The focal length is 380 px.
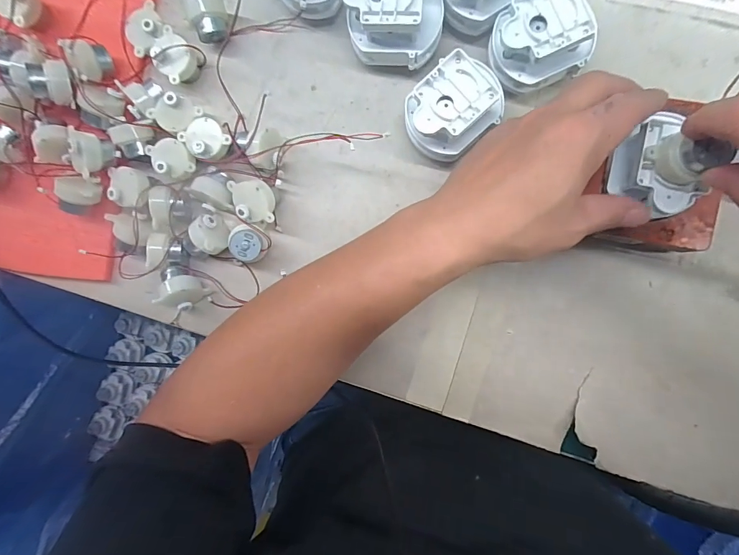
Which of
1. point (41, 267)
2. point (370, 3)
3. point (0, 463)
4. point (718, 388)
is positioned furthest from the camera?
point (0, 463)

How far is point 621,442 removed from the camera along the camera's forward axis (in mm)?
294

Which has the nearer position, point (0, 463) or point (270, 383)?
point (270, 383)

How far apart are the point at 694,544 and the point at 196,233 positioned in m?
0.82

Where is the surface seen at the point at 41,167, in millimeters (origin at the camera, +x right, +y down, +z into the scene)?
(-261, -87, 303)

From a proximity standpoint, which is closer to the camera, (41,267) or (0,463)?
(41,267)

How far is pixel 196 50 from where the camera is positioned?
31.2 cm

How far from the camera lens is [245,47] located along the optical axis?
0.32m

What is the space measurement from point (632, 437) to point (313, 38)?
0.41 meters

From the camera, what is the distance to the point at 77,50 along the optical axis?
0.29m

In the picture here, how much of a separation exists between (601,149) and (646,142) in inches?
2.93

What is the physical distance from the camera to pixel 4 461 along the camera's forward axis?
617mm

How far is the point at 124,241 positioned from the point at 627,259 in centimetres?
40.1

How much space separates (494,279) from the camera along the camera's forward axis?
30.6 centimetres

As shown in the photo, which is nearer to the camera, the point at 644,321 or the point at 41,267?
the point at 644,321

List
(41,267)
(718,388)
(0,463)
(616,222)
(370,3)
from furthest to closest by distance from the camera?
(0,463)
(41,267)
(718,388)
(370,3)
(616,222)

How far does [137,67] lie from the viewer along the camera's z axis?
1.050 feet

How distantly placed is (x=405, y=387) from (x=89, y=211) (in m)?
0.30

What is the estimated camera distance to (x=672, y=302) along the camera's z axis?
0.30 meters

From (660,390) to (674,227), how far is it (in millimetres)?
128

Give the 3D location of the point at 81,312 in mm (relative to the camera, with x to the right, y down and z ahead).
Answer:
(-514, 62, 680)

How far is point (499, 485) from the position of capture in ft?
0.92

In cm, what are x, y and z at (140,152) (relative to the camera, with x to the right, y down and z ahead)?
(-18.8, -10.3, 31.2)
